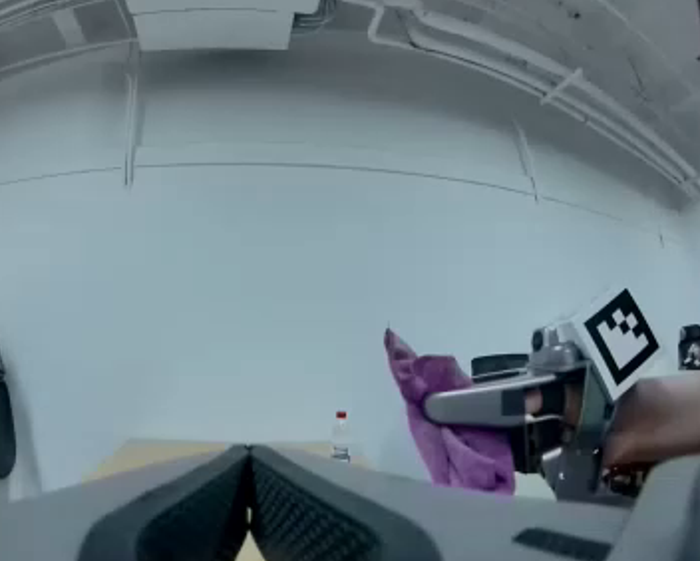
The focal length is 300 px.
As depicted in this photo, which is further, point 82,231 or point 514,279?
point 514,279

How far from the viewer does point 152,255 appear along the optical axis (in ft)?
3.896

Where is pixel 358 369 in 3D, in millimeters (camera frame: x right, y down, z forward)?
(52, 400, 1374)

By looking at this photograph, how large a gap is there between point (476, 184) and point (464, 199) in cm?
15.8

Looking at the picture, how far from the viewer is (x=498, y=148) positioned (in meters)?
1.927

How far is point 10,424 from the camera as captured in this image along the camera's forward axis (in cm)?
65.2

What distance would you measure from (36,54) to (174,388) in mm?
2504

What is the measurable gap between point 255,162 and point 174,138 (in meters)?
0.480

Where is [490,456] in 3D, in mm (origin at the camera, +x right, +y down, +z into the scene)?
(113, 127, 213)

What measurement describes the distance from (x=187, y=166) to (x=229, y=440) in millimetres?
1370

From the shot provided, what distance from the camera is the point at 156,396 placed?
107.3 cm

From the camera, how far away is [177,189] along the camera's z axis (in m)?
1.286

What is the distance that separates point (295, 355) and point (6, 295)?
159.8 cm

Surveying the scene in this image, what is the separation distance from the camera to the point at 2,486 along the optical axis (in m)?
0.657

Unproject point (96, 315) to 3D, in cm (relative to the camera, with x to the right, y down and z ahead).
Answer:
(-115.8, 15.9, 104.9)

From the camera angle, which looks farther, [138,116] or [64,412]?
[138,116]

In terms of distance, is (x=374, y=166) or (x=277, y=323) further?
(x=374, y=166)

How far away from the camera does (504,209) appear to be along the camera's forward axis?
1820mm

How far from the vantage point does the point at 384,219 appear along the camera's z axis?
1.565 m

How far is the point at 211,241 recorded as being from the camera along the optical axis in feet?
4.217

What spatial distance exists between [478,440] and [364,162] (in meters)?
1.574
